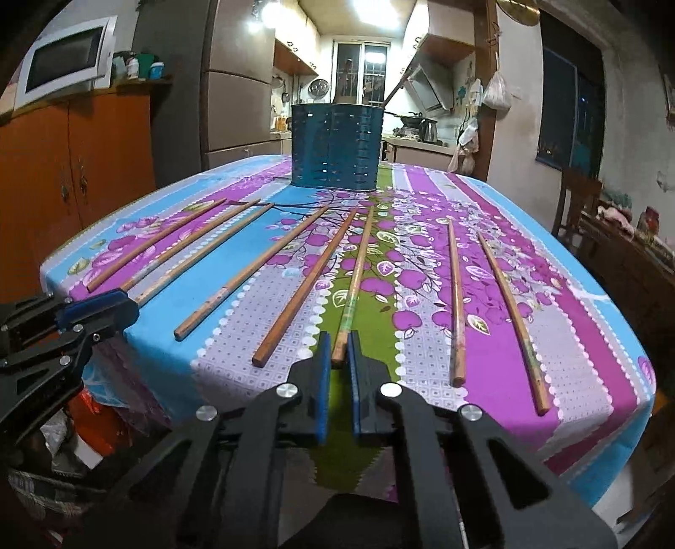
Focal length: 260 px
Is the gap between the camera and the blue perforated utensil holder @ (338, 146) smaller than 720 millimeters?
Yes.

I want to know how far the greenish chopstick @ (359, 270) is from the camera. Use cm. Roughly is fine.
About 20 centimeters from the camera.

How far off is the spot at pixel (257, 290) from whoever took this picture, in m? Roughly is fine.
0.17 meters or so.

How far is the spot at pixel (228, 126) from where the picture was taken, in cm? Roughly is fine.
Depth: 90 centimeters.

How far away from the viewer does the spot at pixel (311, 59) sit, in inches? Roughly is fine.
The spot at pixel (311, 59) sits about 90 inches away.

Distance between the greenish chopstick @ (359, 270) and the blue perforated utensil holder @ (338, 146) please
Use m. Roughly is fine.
Best guess: 0.26 meters.

